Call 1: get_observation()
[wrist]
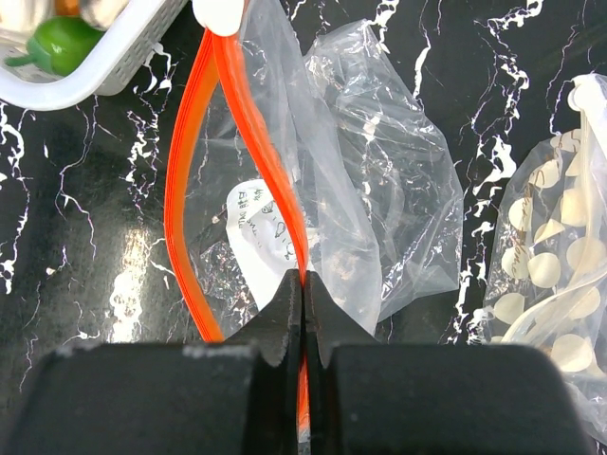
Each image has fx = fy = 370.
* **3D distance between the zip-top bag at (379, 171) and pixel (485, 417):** 0.30 metres.
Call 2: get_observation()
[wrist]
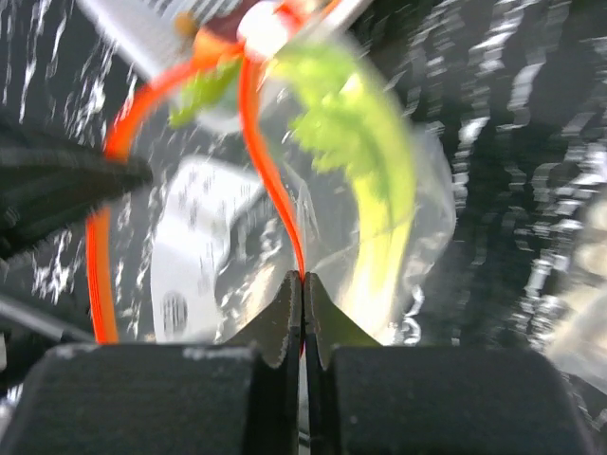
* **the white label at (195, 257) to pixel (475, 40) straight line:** 0.40 metres.
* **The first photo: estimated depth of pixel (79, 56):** 0.22 metres.
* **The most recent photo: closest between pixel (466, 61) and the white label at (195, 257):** Pixel (466, 61).
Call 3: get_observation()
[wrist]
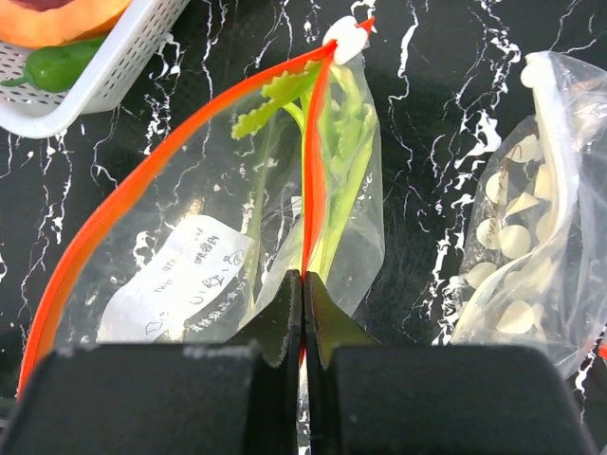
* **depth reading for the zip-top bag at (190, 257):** 0.35 metres.
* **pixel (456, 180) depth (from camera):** 0.35 metres.
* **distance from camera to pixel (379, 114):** 0.35 metres.
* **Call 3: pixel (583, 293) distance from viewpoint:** 0.26 metres.
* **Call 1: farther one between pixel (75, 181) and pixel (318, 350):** Pixel (75, 181).
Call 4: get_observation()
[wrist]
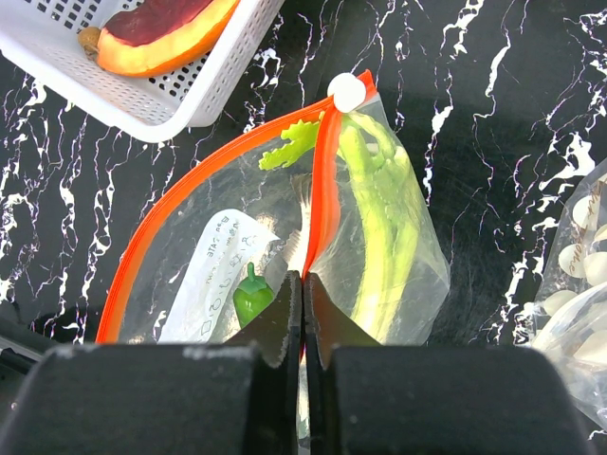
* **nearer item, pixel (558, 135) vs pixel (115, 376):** Pixel (115, 376).
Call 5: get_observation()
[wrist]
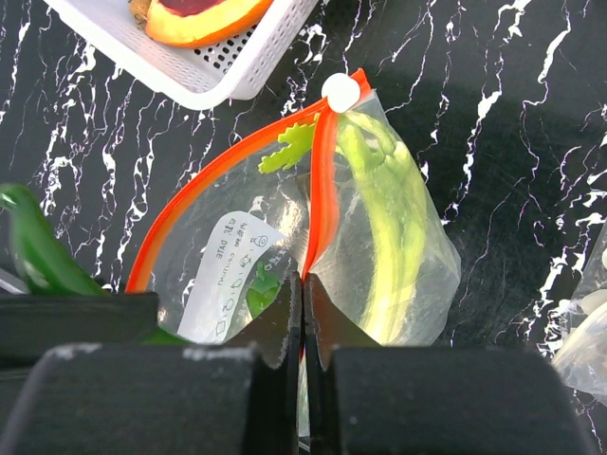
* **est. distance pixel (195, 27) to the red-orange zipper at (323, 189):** 0.34 metres.
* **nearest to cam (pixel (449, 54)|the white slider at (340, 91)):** The white slider at (340, 91).
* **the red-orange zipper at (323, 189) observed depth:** 0.15 metres.
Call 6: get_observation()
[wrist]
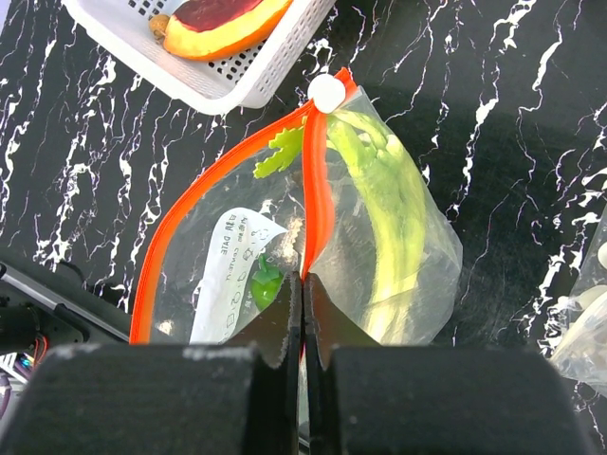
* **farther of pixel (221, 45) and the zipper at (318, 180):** Pixel (221, 45).
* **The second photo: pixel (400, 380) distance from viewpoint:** 0.03 metres.
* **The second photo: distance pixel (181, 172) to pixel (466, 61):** 0.36 metres.
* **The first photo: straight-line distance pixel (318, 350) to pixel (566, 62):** 0.40 metres.
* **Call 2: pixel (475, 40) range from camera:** 0.39 metres.
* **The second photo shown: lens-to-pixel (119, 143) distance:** 0.20 metres.
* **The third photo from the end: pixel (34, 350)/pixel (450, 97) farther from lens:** Pixel (34, 350).
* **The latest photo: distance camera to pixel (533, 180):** 0.35 metres.
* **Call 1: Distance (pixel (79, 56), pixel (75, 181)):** 0.11 metres.
